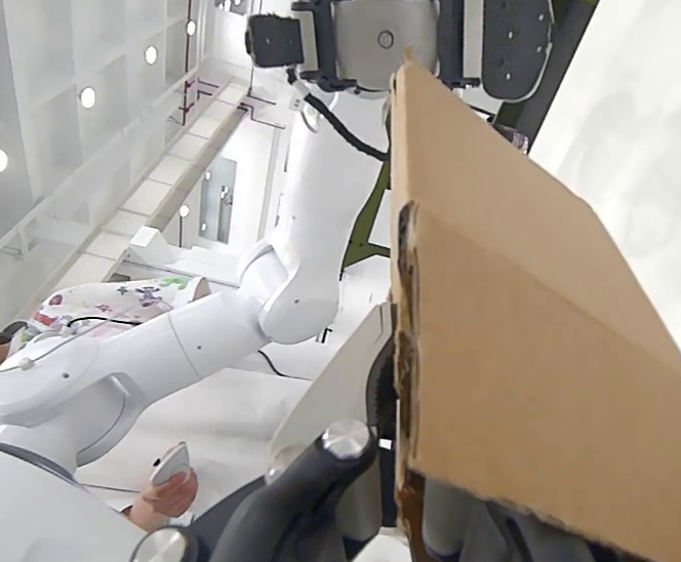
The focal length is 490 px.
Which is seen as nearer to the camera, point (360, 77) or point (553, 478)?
point (553, 478)

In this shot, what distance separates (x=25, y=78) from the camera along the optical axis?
5280mm

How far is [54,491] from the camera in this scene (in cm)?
44.6

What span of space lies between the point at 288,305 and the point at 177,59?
7.659 m

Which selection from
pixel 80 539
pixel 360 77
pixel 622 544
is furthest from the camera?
pixel 80 539

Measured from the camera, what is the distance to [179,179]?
21.730 feet

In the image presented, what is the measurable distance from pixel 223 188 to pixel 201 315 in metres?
6.356

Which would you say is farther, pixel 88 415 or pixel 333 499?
pixel 88 415

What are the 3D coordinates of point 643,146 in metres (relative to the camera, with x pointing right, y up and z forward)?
(0.246, 0.113, 0.365)

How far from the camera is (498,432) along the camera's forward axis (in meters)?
0.067

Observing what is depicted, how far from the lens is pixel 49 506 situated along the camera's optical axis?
42.8 cm

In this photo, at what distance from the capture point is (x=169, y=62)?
713.6 centimetres

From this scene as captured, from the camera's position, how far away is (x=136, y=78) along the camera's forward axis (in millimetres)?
6666

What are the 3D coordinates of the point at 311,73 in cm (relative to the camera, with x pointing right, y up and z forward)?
(-1.5, 10.6, 25.7)

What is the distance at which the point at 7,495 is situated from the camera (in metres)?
0.418

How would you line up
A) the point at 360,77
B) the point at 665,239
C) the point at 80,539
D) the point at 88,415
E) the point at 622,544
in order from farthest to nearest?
the point at 88,415
the point at 80,539
the point at 665,239
the point at 360,77
the point at 622,544

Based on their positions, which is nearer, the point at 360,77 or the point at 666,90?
the point at 360,77

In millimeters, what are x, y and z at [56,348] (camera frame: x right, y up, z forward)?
(-310, -74, 578)

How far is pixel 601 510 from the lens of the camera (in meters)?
0.066

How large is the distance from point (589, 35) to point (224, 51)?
24.929 ft

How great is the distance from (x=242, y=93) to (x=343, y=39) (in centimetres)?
733.2

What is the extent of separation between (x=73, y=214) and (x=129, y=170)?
94.4 centimetres

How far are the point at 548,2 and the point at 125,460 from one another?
0.905 m
